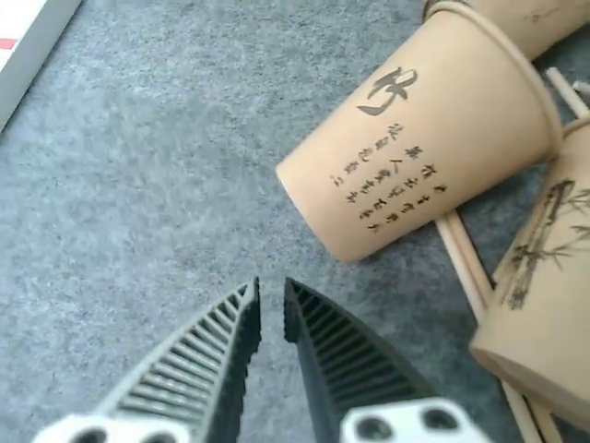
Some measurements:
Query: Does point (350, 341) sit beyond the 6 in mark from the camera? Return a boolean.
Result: false
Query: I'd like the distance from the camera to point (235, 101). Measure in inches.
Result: 9.6 in
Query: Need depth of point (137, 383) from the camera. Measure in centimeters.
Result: 8.7 cm
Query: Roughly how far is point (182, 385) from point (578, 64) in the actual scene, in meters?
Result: 0.241 m
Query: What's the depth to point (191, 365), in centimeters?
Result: 9.3 cm
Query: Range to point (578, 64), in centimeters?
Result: 21.4 cm
